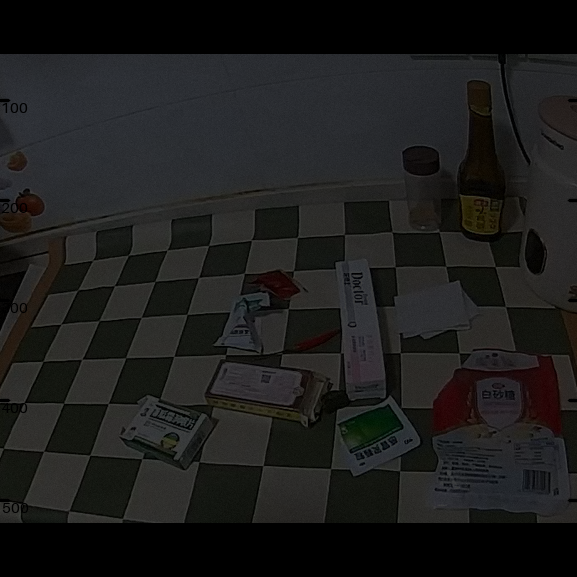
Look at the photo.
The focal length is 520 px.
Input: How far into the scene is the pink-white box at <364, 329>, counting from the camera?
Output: ~24.6 in.
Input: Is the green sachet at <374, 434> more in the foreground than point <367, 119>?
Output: Yes.
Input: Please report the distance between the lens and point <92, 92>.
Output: ~29.2 in.
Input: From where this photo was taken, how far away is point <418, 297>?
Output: ~27.0 in.
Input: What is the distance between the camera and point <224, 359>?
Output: ~25.9 in.
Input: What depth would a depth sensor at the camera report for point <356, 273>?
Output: ~27.5 in.
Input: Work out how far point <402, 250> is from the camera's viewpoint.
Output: ~30.0 in.
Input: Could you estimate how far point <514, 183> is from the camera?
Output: ~31.5 in.
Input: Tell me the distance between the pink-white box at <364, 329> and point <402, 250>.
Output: ~7.5 in.
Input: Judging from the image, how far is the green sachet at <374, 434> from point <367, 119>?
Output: ~18.6 in.
